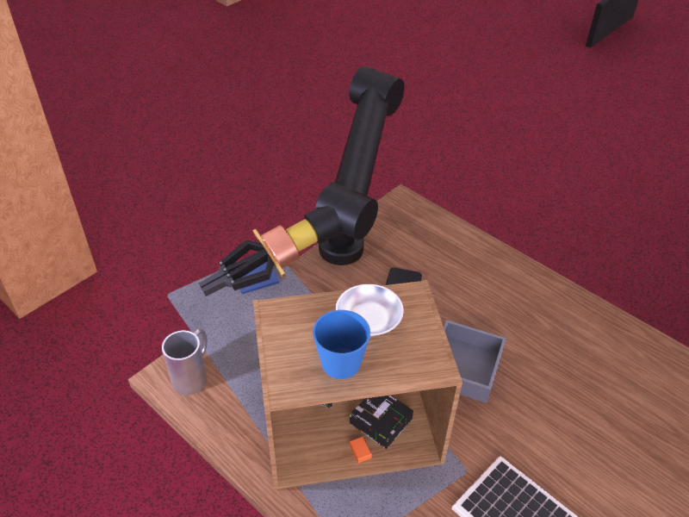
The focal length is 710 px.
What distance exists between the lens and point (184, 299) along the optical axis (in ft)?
4.862

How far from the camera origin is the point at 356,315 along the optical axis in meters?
1.045

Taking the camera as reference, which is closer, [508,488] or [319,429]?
[508,488]

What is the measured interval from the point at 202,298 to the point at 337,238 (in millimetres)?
310

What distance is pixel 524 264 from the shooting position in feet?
5.148

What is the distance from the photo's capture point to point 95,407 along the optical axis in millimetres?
2203

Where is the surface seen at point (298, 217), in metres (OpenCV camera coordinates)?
(-0.184, -0.163, 2.838)

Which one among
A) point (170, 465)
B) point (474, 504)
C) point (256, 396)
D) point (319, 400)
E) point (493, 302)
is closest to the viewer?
point (319, 400)

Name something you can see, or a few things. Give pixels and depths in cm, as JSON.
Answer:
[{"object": "cup", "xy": [341, 339], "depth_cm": 108.0}, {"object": "block", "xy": [360, 450], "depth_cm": 121.6}, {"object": "box", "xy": [381, 418], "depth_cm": 124.2}, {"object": "tray", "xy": [474, 358], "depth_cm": 138.0}]

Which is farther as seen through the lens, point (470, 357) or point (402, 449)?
point (470, 357)

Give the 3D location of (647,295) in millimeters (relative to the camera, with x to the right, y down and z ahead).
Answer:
(1092, 132, 2566)

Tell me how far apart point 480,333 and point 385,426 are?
28.0 centimetres

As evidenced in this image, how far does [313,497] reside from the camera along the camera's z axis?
117.7 cm

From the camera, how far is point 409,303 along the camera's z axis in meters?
1.160

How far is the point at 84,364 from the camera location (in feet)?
7.606

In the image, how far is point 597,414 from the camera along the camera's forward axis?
4.256 feet

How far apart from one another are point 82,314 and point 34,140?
0.636m

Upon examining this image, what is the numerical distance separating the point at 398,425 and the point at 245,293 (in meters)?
0.454
